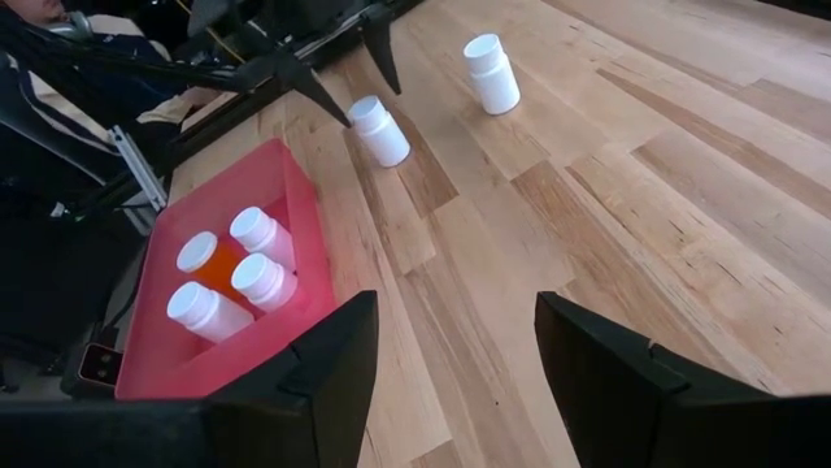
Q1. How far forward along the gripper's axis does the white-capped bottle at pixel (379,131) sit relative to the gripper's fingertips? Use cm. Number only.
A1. 35.2

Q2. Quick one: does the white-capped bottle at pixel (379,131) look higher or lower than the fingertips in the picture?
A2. higher

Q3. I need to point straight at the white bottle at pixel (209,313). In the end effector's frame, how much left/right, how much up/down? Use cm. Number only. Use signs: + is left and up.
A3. 19.8, -14.2

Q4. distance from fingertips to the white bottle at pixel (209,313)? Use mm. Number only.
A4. 334

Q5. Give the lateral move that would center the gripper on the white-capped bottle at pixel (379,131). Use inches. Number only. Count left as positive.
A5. 2.1

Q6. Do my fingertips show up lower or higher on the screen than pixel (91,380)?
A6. higher

